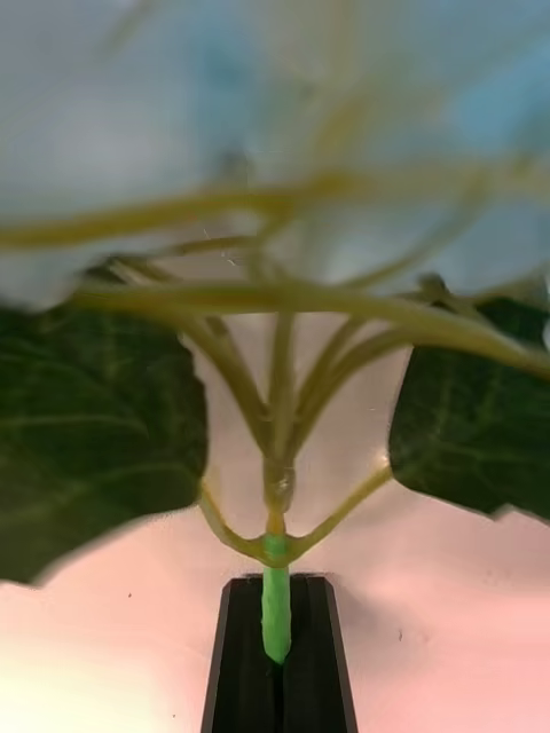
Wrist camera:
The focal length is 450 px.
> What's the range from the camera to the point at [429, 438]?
8.1 centimetres, roughly.
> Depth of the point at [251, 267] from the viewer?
That's 8.1 centimetres.
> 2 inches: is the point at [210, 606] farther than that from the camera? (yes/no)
yes
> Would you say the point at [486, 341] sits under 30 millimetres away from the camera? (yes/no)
no
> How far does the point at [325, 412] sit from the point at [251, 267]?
Approximately 3.1 centimetres.
